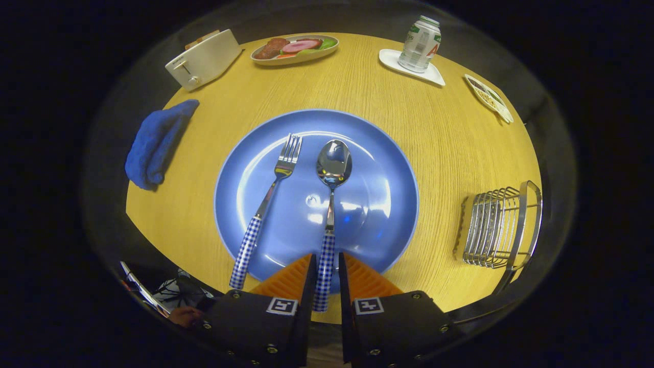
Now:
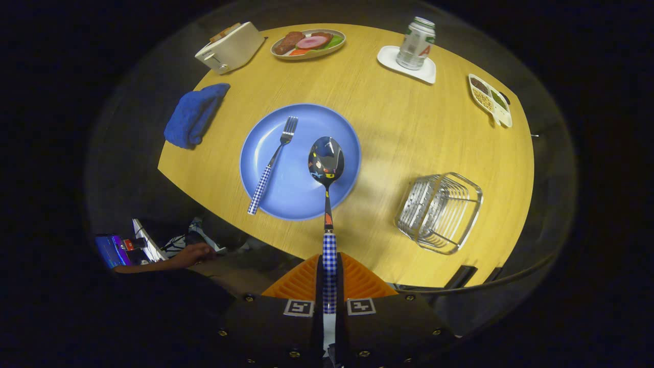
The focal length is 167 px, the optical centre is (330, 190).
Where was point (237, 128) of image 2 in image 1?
[208, 156]
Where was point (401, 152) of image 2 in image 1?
[446, 168]
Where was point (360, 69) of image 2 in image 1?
[364, 73]
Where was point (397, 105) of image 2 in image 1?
[421, 110]
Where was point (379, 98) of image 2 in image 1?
[400, 104]
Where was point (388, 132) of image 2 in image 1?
[425, 145]
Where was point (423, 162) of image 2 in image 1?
[468, 177]
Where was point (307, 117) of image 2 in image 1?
[313, 129]
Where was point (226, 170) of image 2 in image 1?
[199, 220]
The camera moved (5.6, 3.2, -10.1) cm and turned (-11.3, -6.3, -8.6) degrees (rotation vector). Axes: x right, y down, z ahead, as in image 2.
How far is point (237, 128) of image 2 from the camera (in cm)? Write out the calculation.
Match in image 1: (208, 156)
Lens distortion: too large to triangulate
Depth by eye ~ 28.9 cm
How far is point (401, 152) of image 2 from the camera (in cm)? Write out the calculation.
Match in image 1: (446, 168)
Lens distortion: too large to triangulate
Depth by eye ~ 25.4 cm
